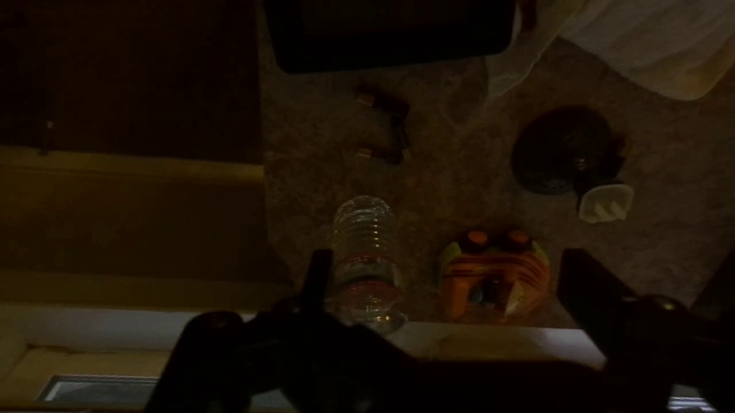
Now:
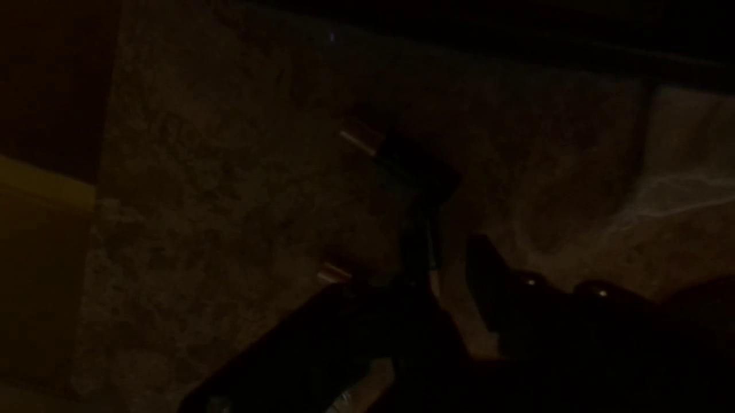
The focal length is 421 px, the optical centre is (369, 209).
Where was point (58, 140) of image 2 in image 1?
[146, 132]
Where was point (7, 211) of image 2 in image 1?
[139, 191]
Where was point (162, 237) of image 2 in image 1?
[293, 161]
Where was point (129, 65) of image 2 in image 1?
[265, 93]
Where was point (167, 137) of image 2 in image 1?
[287, 118]
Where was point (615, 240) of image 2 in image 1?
[490, 109]
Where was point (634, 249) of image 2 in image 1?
[500, 111]
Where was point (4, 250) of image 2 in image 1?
[154, 214]
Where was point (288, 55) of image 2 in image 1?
[328, 72]
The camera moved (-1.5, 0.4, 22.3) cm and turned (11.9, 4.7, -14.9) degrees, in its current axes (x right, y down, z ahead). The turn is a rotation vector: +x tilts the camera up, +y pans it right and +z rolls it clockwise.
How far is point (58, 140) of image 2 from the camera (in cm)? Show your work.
Same point in image 1: (146, 132)
Lens distortion: small
With the camera's turn undone = (146, 132) rotated by (-11.9, -4.7, 14.9) degrees = (125, 158)
Parallax in x = 125 - 58 = 67 px
Pixels from centre = 125 - 369 = -244 px
Depth = (focal length * move right - pixels from centre * move ahead) / parallax = (421 * (-1.5) - (-244) * 22.3) / 67 = (-631.5 - (-5441.2)) / 67 = 4809.7 / 67 = 71.8 cm
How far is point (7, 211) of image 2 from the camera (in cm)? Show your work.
Same point in image 1: (139, 191)
Lens distortion: small
With the camera's turn undone = (139, 191) rotated by (-11.9, -4.7, 14.9) degrees = (94, 213)
Parallax in x = 94 - 7 = 87 px
Pixels from centre = 94 - 369 = -275 px
Depth = (focal length * move right - pixels from centre * move ahead) / parallax = (421 * (-1.5) - (-275) * 22.3) / 87 = (-631.5 - (-6132.5)) / 87 = 5501 / 87 = 63.2 cm
